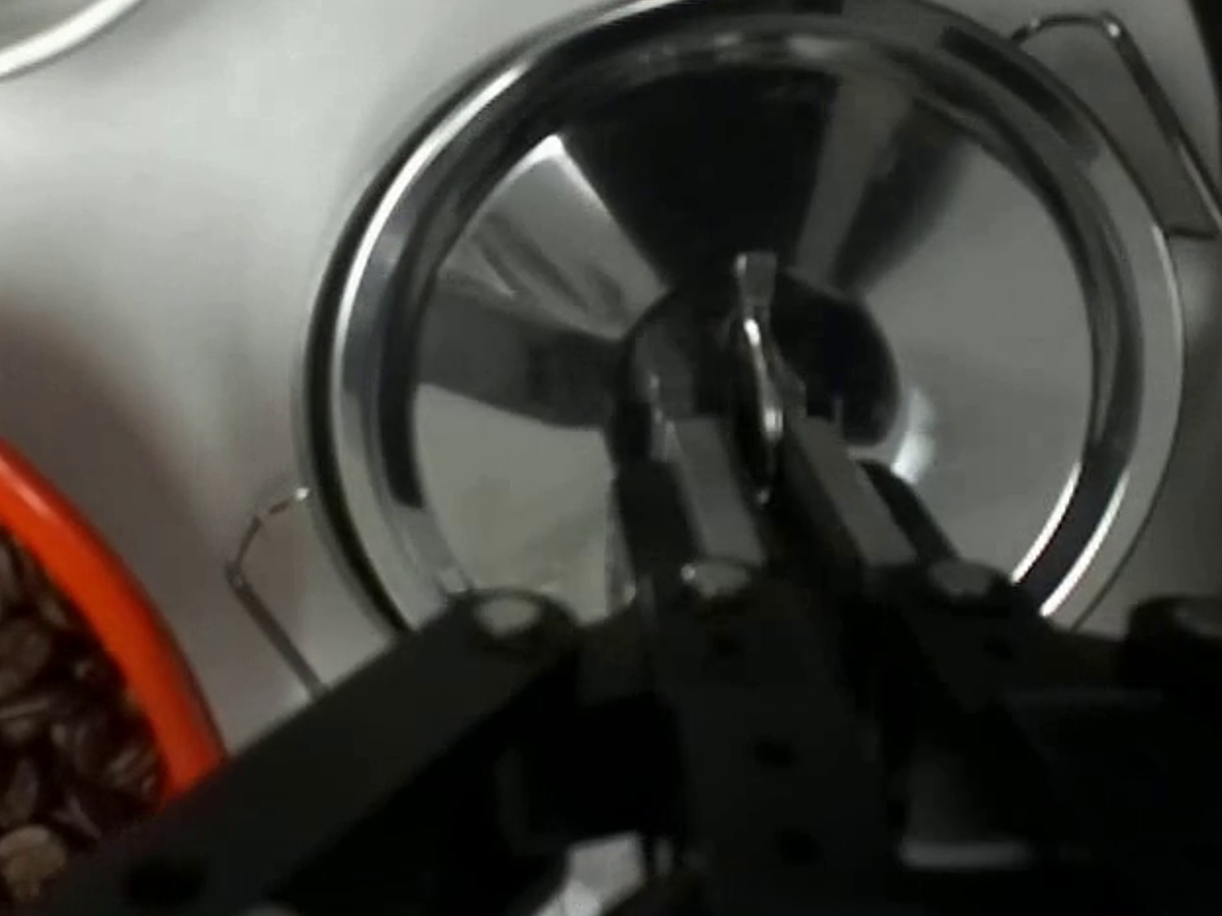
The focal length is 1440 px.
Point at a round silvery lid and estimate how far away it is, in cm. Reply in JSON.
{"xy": [805, 124], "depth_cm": 17.4}
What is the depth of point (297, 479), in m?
0.217
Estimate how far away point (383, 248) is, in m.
0.180
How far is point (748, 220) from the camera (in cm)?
17.7
